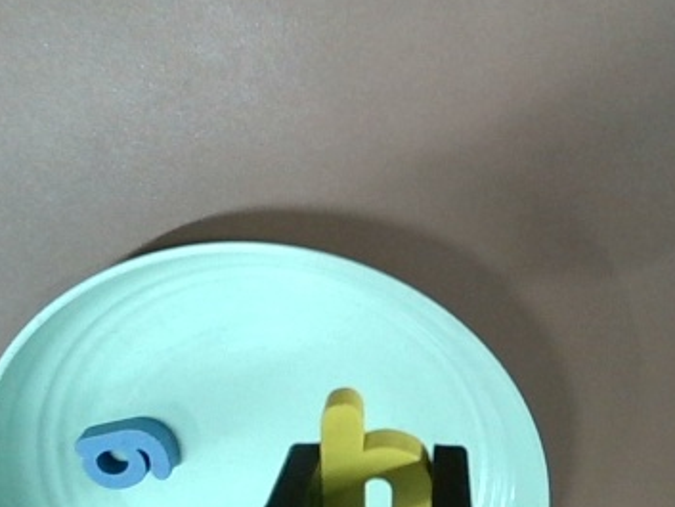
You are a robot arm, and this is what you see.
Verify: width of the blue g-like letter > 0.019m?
Yes.
